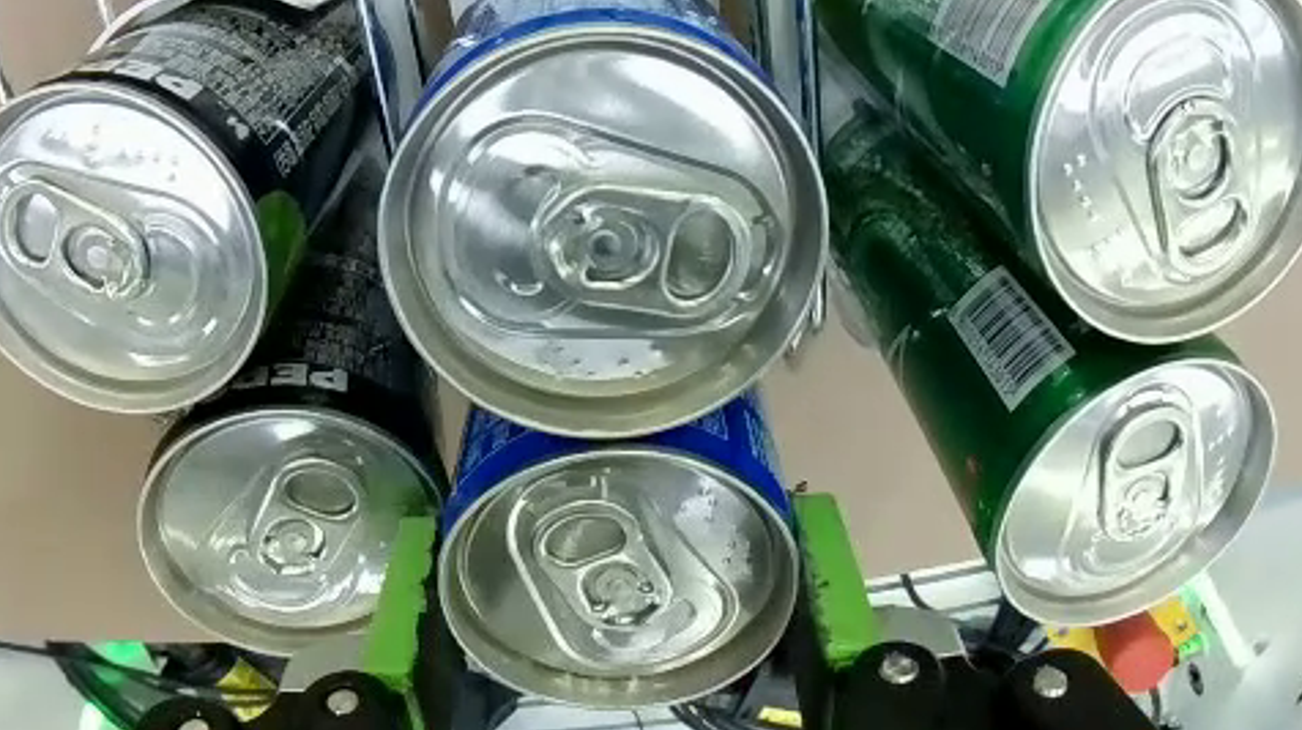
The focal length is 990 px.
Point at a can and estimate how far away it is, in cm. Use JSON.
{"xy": [603, 250], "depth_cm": 11.2}
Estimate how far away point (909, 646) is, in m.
0.106
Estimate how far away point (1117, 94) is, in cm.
10.3
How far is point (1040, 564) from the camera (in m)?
0.133
